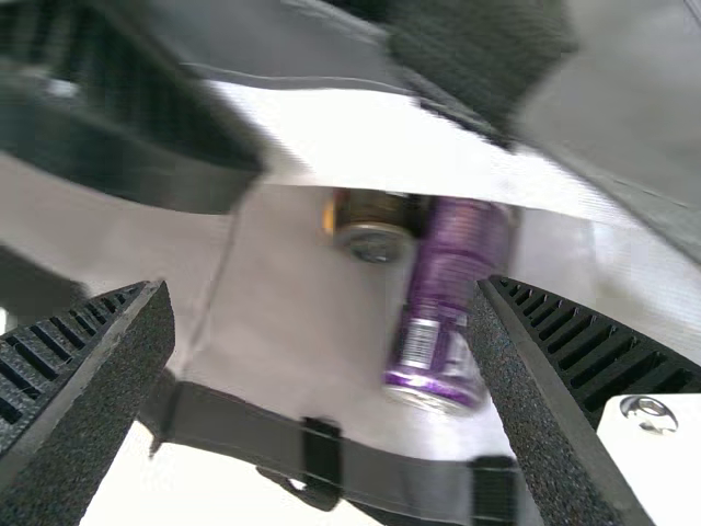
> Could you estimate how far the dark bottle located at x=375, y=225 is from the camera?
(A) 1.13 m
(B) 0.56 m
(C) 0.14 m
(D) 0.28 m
D
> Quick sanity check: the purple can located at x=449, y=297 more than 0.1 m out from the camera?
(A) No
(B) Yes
B
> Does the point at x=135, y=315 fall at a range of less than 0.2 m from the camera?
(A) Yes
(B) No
A
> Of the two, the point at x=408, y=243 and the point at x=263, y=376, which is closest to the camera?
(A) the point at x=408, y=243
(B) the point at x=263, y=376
B
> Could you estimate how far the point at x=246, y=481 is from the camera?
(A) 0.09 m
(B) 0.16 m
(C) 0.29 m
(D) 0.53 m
C
